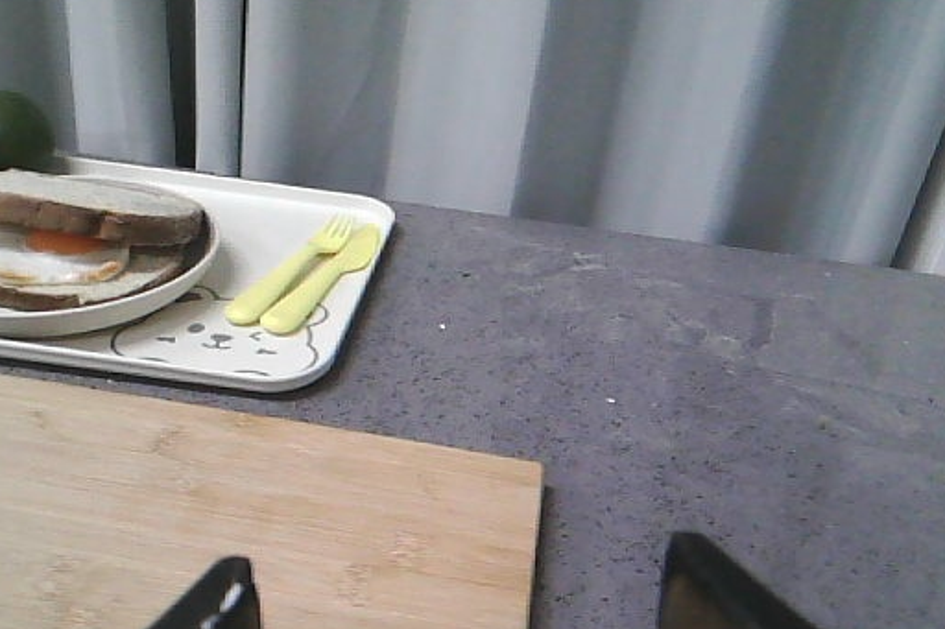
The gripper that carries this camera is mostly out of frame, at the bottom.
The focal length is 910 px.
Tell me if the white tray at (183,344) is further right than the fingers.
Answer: No
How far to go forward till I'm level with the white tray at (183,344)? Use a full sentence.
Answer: Moving straight along its axis, the tool tip reaches the level of the white tray at (183,344) after 0.388 meters.
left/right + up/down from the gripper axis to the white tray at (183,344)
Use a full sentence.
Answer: The sideways and vertical offset from the gripper's axis to the white tray at (183,344) is 0.157 meters to the left and 0.099 meters down.
